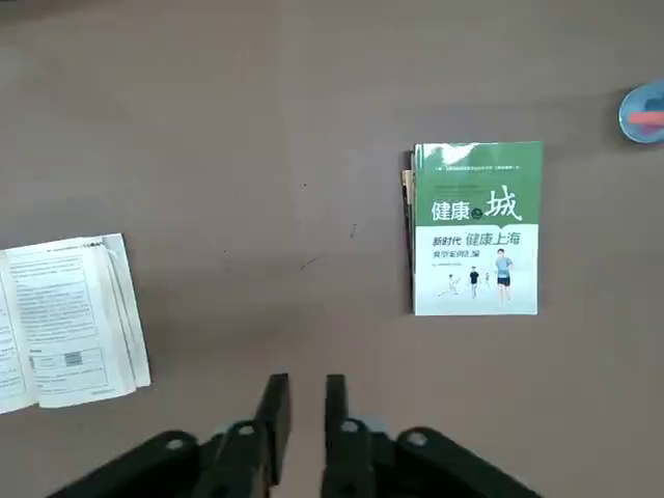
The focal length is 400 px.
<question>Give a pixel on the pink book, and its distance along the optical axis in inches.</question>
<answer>Not found</answer>
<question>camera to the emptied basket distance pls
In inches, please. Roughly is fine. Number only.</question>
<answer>No emptied basket in view</answer>
<question>The green-and-white book is how far from the camera? In inches, please. Roughly is fine. Number only.</question>
<answer>22</answer>
